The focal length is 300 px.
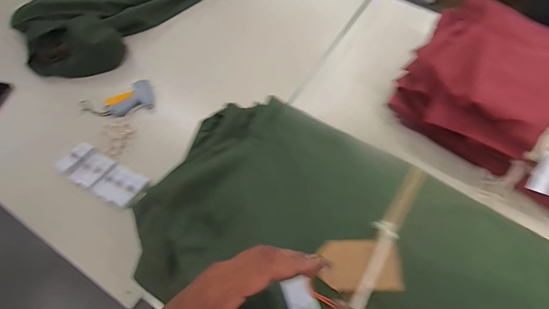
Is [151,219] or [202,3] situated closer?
[151,219]

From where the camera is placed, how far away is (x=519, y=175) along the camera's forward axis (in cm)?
66.4

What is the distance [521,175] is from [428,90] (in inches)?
10.86

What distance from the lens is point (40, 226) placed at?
0.74 metres

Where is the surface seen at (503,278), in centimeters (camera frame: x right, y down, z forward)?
(28.7, 15.5, 37.0)

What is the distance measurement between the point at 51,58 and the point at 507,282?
1131 mm

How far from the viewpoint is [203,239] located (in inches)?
16.06

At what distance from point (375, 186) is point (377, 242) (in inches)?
3.45

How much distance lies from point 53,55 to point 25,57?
3.18 inches

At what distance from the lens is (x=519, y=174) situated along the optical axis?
2.170 ft

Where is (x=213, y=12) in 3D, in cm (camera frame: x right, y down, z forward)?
(-21.6, -50.0, 104.4)

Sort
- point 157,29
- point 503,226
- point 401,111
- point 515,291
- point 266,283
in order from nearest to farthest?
point 266,283 < point 515,291 < point 503,226 < point 401,111 < point 157,29

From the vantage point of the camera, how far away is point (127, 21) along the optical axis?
0.88 metres

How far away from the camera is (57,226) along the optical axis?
73.5cm

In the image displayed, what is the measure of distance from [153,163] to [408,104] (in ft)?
2.21

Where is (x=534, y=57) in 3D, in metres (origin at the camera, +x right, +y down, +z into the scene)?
(0.541, -0.201, 0.616)

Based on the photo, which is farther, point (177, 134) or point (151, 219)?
point (177, 134)

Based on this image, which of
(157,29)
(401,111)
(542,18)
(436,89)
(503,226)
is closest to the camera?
(503,226)

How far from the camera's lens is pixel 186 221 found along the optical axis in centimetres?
41.8

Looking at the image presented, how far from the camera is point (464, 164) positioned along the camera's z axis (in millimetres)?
742

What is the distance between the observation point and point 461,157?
0.74 metres

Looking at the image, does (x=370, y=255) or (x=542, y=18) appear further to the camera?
(x=542, y=18)

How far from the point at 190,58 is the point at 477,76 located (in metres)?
0.82
